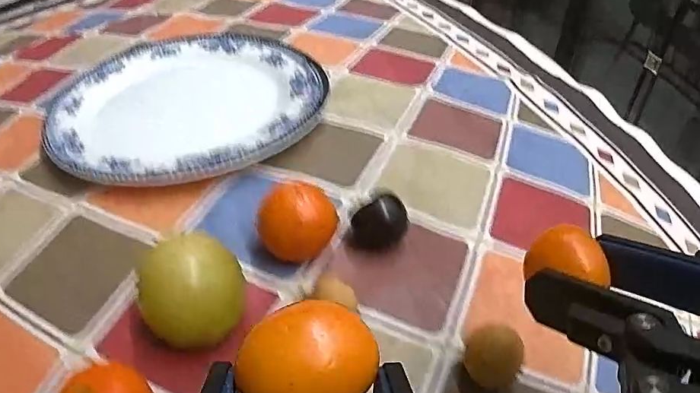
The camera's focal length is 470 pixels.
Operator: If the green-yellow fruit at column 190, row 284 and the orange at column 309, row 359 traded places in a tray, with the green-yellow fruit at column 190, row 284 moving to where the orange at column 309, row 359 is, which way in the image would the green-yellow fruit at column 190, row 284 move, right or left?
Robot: right
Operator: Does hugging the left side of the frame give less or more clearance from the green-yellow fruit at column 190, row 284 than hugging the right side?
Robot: less
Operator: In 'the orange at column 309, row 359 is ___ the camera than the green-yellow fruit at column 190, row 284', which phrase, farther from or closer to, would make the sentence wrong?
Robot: farther from
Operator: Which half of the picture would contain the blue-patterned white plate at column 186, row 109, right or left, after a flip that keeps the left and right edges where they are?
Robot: left
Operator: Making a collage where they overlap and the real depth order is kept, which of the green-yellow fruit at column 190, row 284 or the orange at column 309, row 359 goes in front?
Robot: the orange
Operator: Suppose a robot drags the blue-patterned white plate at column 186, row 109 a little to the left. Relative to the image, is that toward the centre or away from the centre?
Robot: away from the centre
